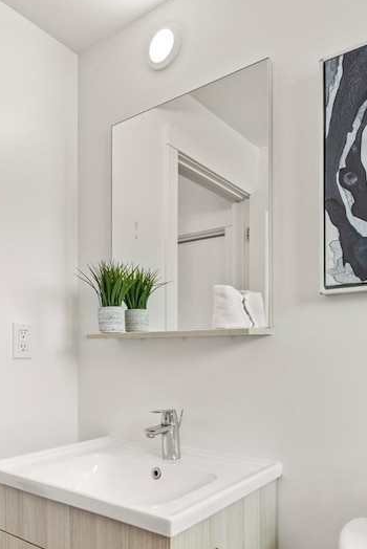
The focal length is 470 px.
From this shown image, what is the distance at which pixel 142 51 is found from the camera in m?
1.72

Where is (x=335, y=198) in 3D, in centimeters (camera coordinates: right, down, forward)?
(37, -17, 121)

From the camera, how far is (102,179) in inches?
69.9

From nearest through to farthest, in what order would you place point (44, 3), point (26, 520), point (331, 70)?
1. point (26, 520)
2. point (331, 70)
3. point (44, 3)

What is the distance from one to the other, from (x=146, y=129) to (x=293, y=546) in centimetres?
134

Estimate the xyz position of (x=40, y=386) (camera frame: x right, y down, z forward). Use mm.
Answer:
(-502, 392, 1575)

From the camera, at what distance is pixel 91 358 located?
169cm

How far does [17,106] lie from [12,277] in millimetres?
574

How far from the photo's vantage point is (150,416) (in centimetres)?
149

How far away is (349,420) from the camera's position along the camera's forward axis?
3.67 ft

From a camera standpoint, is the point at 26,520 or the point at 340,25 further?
the point at 340,25

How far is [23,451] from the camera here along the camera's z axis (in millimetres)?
1478

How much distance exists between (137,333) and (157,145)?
2.00 feet

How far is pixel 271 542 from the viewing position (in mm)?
1138

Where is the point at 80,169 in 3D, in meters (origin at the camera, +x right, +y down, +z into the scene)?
(-0.40, -0.39, 1.86)

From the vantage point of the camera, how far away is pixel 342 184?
1.21m

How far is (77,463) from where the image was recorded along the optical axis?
1.30 metres

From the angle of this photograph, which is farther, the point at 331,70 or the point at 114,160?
the point at 114,160

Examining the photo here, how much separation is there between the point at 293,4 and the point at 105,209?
81 centimetres

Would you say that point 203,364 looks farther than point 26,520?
Yes

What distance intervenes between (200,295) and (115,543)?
0.74 m

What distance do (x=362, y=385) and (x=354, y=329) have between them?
0.13 metres

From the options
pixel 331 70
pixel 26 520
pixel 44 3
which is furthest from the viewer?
pixel 44 3
